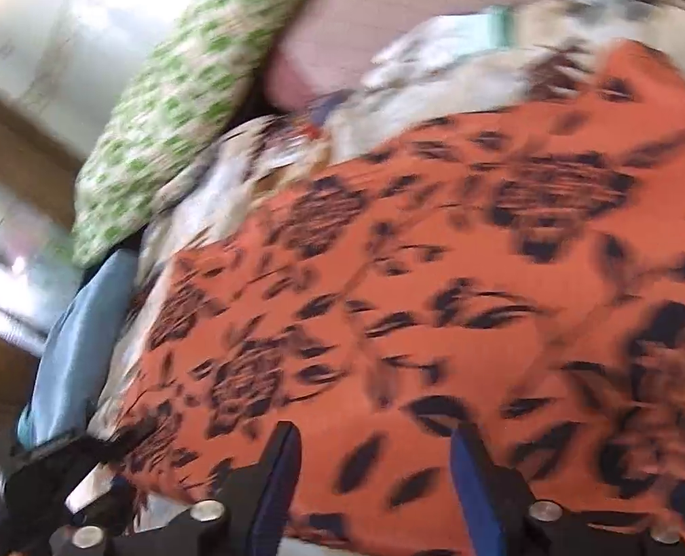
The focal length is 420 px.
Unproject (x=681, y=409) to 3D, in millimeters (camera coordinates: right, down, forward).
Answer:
(108, 39, 95)

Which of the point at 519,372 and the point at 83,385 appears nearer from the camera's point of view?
the point at 519,372

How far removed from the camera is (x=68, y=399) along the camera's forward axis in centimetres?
47.5

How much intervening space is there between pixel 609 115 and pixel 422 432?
0.187 metres

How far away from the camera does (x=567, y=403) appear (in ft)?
0.418

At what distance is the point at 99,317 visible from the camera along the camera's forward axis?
562 millimetres

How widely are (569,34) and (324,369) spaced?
33.9 cm

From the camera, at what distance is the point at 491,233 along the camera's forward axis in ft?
0.650

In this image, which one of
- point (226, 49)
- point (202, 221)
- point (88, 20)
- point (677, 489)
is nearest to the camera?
point (677, 489)

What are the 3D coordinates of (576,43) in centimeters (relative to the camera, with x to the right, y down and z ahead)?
(18.4, -20.0, 26.3)

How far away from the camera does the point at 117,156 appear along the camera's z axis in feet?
1.896

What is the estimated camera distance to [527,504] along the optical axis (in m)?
0.069

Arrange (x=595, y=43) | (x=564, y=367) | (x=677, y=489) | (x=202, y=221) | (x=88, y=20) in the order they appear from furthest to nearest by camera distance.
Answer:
(x=88, y=20) > (x=202, y=221) > (x=595, y=43) > (x=564, y=367) > (x=677, y=489)

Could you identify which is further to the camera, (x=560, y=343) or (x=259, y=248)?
(x=259, y=248)

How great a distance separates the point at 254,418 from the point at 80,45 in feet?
3.901

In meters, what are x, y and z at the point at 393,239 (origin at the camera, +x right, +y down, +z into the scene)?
(0.030, -0.023, 0.246)

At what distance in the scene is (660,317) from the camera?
11.5 cm

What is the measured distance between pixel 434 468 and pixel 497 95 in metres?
0.281

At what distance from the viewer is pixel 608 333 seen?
0.129 meters

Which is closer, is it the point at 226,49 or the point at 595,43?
the point at 595,43

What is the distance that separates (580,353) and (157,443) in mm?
287

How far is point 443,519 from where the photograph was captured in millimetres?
128

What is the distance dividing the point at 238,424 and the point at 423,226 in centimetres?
16.1
